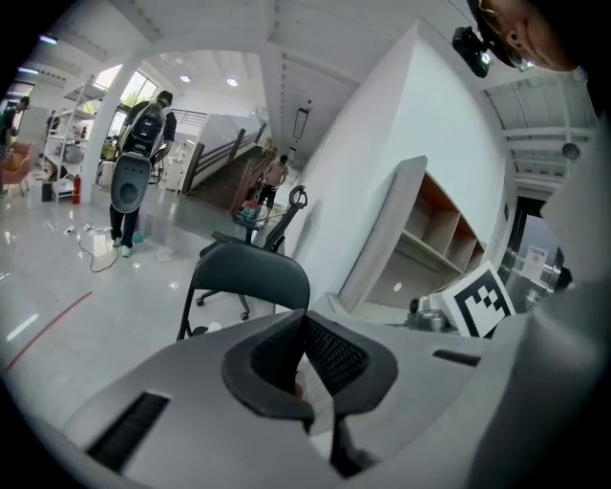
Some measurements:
For this image, determine the depth of pixel (298, 143). I need it in centimeters. No need to be exact. Digits only.
Answer: 375
Need depth of pixel (216, 252) from the camera. I need it in centimeters. No need to be exact. Digits only.
Answer: 45
Give me the depth of pixel (314, 120). I need it in centimeters. No need to be exact. Digits only.
Answer: 245
does pixel (222, 255) sit further than 29 cm away from the lens
(Y/N)
Answer: Y
How much distance separates the camera from pixel (360, 216) in centimeters? No need to be exact. Digits only.
Answer: 51
Looking at this photo, is pixel (195, 234) or pixel (250, 118) farther from where the picture was taken?
Answer: pixel (250, 118)
Judging from the image, how far is pixel (298, 143) from pixel (216, 252) in centimeters? No need to be exact. Digits only.
Answer: 445
